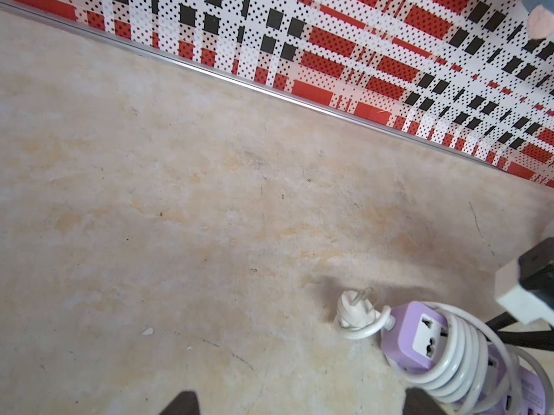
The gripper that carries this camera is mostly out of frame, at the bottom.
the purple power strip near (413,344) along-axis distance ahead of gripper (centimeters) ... 12.9
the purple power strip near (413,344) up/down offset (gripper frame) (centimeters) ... 10.7 down
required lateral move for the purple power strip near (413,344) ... right
